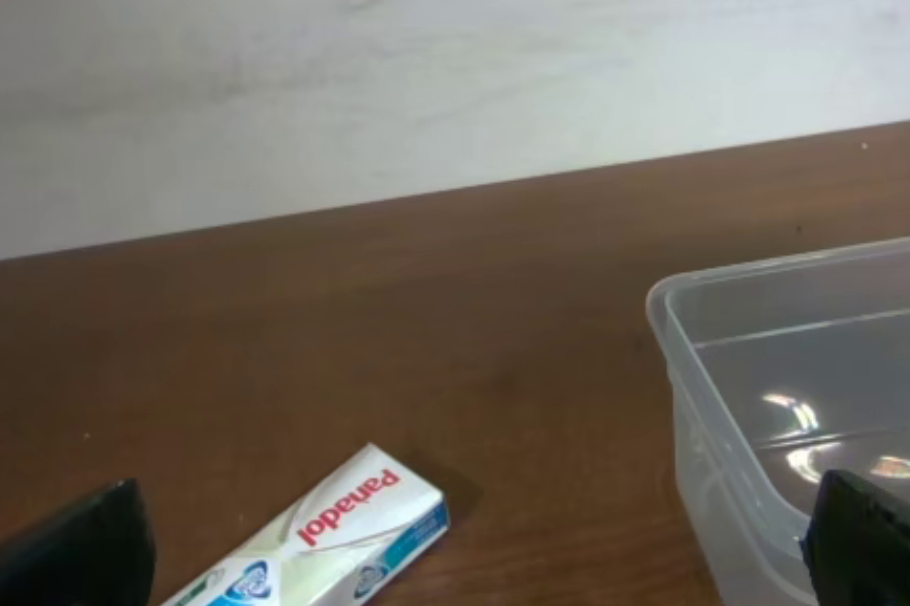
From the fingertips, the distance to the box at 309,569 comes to 19 centimetres.
